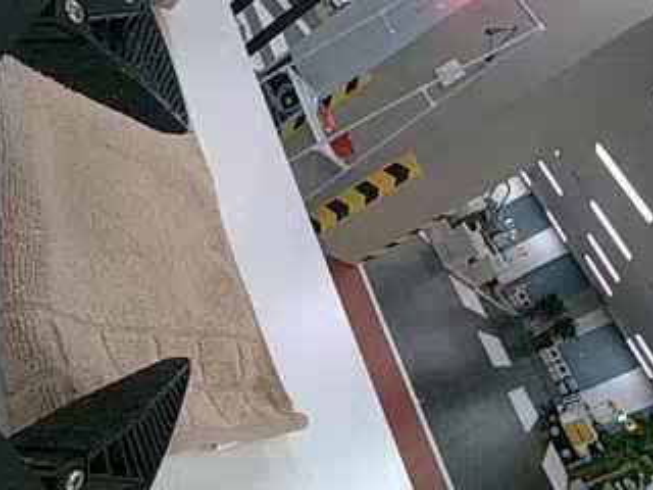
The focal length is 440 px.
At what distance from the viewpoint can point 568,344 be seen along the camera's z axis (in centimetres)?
1245.1

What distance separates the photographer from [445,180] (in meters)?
2.49

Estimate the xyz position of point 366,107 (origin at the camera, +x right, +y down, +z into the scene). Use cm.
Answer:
(22.9, -77.9, 249.1)

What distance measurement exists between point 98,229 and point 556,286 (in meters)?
13.66

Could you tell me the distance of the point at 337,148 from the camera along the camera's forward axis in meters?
2.24

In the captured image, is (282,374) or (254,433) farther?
(282,374)

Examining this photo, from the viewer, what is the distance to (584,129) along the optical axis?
2481mm

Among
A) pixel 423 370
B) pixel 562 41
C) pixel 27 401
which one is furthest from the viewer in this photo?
pixel 423 370

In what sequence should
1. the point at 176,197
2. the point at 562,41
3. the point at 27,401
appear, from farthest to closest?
the point at 562,41, the point at 176,197, the point at 27,401

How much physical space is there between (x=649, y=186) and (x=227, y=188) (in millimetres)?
5896

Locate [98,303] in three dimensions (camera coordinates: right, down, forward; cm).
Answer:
(-11.0, 2.8, 22.6)

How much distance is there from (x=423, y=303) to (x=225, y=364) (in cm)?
433.1

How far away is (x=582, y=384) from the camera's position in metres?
12.17

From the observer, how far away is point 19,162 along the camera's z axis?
8.93 inches

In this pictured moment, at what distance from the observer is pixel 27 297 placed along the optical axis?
0.644ft

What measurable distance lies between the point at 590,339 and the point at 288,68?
1324.3 cm

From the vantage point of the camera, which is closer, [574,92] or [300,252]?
[300,252]

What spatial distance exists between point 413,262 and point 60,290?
16.096ft

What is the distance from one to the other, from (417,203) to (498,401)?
376.0cm

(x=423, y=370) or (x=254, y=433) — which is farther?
(x=423, y=370)

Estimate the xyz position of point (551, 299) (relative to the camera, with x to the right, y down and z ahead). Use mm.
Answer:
(6472, 1555, 12159)

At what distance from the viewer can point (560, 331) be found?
486.86 inches

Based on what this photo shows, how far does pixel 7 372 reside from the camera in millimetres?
178
